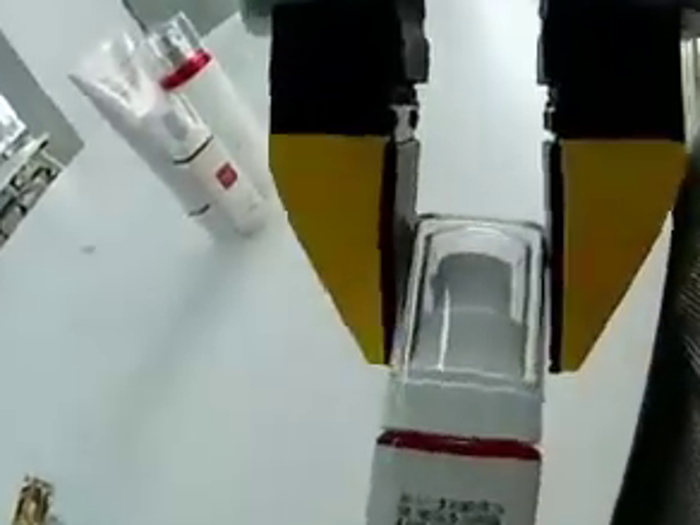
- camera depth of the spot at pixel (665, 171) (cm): 7.2
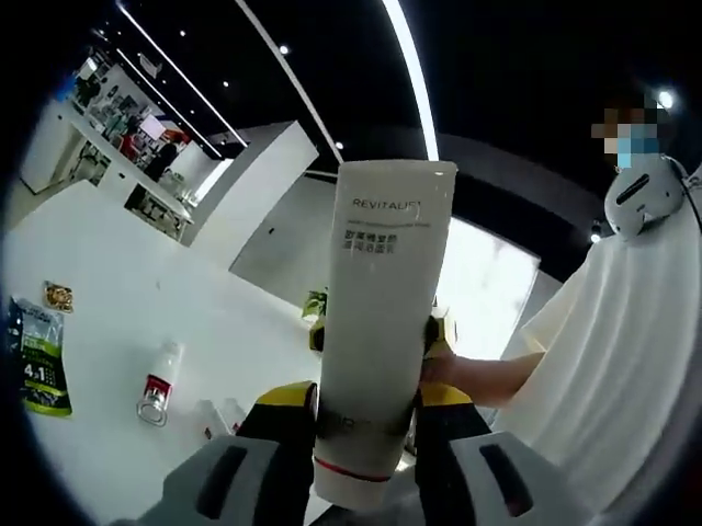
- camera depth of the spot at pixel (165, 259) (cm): 57.2
